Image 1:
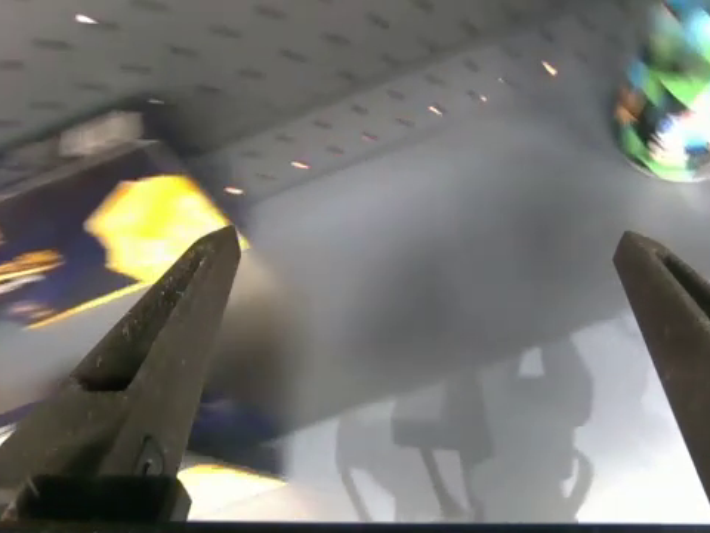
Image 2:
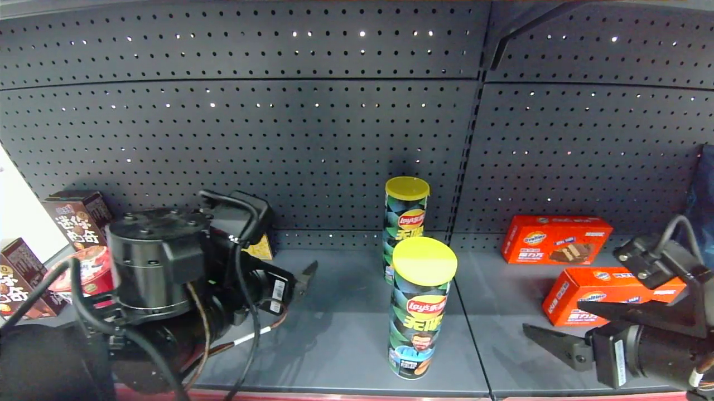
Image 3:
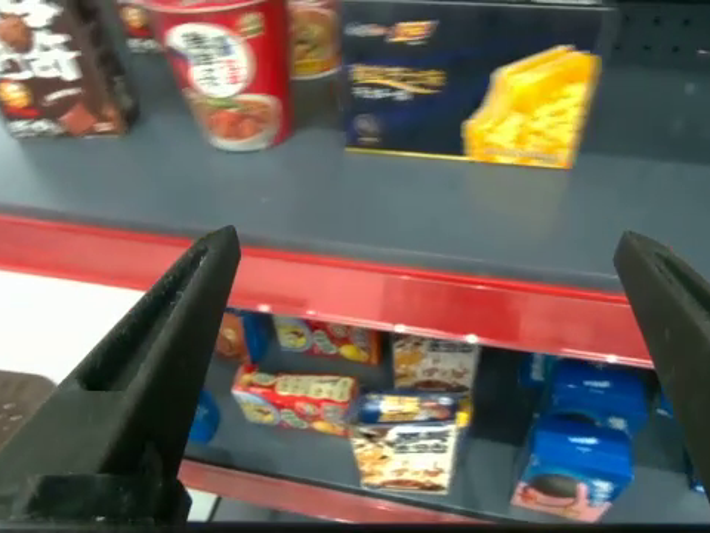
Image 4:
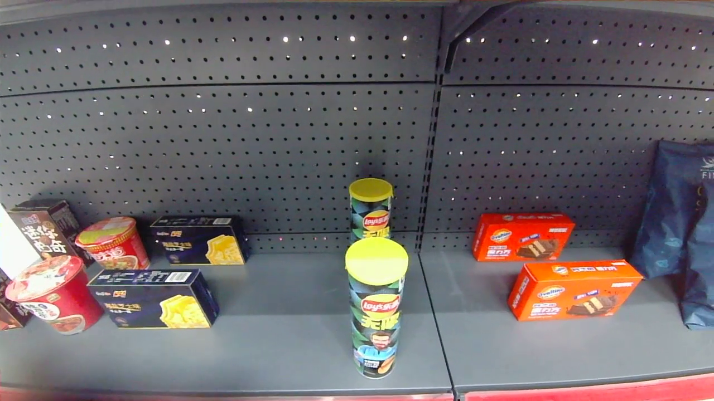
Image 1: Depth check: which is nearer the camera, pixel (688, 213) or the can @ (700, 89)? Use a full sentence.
Between pixel (688, 213) and the can @ (700, 89), the one closer to the camera is the can @ (700, 89).

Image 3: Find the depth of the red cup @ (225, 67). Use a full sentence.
From where the picture was taken, the red cup @ (225, 67) is about 29.6cm away.

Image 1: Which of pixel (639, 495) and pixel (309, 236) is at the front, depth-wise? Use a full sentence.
Between pixel (639, 495) and pixel (309, 236), the one closer to the camera is pixel (639, 495).

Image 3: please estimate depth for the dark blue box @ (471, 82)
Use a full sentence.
In camera coordinates, the dark blue box @ (471, 82) has a depth of 28.7cm.

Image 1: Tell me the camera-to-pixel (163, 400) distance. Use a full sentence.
Pixel (163, 400) lies at roughly 8.7cm from the camera.

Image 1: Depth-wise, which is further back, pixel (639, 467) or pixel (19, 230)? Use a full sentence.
Measured from the camera, the farther of pixel (639, 467) and pixel (19, 230) is pixel (19, 230).

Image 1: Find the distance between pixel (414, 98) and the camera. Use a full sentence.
Looking through the camera, pixel (414, 98) is about 28.7cm away.

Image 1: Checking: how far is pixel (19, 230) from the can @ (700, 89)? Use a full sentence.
In the real scene, pixel (19, 230) and the can @ (700, 89) are separated by 33.0cm, point to point.

